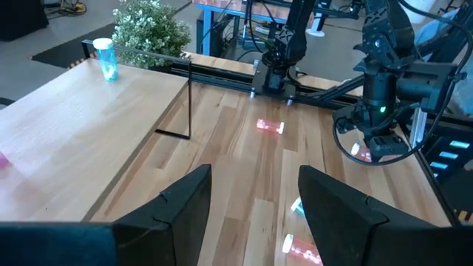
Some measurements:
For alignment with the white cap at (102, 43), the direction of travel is left.
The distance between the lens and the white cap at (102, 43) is 36 cm.
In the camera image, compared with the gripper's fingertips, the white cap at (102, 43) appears higher.
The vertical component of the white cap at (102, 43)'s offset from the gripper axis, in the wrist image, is 6 cm up.
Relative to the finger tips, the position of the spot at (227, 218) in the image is lower.
